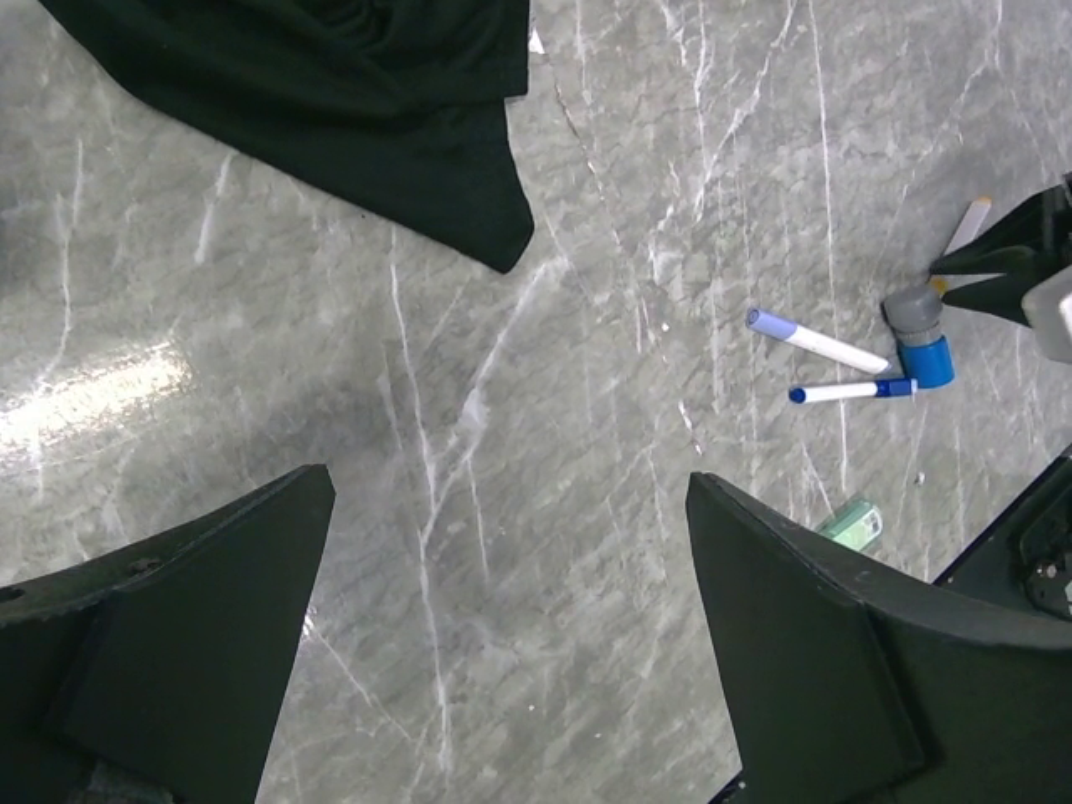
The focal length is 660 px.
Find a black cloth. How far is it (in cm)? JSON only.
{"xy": [371, 99], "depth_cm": 26.3}
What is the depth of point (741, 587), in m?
0.11
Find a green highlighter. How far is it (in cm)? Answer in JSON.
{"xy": [855, 526], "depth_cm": 41.0}
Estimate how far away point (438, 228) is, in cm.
29.5
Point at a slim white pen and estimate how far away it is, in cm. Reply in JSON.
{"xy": [764, 322], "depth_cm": 38.4}
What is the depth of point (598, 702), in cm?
33.7
